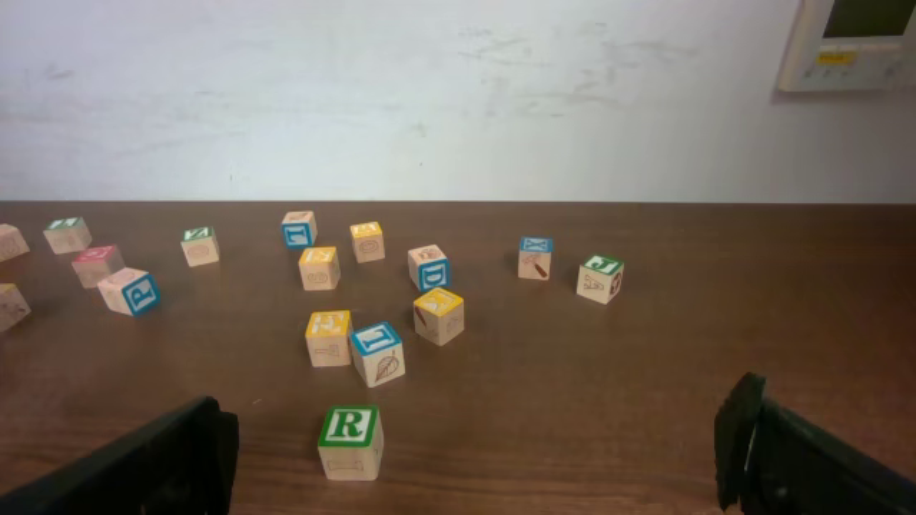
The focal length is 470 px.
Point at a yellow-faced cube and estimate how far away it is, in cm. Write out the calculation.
Location: (437, 306)
Endpoints: (439, 288), (439, 344)
Span in the image = 344 - 288 = 56 px
Real span ≈ 4.5 cm
Distance from the camera = focal length * real span / span in the image = 470 * 4.5 / 56 = 37.8 cm
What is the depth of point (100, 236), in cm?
56.3
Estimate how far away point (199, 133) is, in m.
0.607
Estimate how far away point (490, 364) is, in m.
0.355
